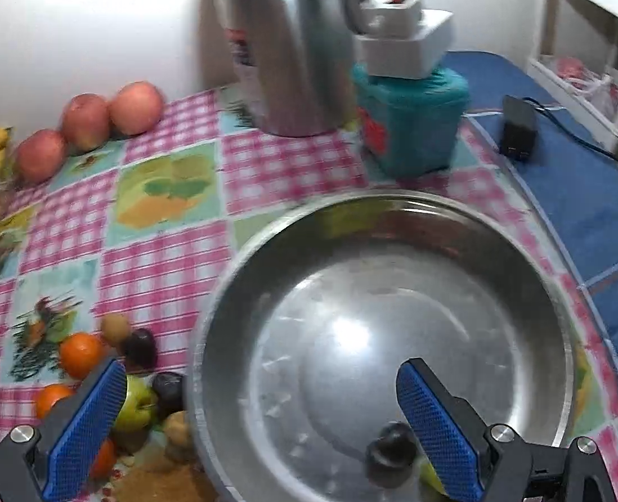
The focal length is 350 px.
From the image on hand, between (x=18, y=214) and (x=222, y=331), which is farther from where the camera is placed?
(x=18, y=214)

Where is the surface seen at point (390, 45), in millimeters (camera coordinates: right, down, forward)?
(61, -141, 205)

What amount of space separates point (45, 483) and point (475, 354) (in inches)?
9.04

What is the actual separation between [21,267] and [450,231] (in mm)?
418

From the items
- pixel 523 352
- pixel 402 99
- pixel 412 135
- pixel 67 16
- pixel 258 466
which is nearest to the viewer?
pixel 258 466

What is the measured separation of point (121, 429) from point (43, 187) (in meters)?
0.382

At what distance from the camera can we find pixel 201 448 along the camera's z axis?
153 millimetres

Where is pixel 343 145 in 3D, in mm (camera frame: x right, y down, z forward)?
(35, -104, 330)

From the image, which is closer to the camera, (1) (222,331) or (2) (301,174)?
(1) (222,331)

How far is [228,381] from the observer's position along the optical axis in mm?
193

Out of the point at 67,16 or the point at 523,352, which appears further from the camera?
the point at 67,16

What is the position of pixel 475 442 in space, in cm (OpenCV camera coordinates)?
(4.2, 4.5, 6.7)

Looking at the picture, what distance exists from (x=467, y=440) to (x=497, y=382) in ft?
0.494

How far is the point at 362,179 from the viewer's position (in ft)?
0.979

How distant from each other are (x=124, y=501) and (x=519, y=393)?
0.267 m

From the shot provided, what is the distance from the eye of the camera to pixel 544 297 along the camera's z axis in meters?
0.187

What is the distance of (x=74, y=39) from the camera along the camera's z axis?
316 millimetres

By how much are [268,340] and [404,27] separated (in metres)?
0.231

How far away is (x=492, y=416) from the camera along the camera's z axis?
0.176 m

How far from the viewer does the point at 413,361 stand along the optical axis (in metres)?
0.107

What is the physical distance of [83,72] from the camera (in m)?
0.354

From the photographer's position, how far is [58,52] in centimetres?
31.8

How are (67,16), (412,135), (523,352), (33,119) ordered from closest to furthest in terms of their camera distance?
(523,352) → (412,135) → (67,16) → (33,119)
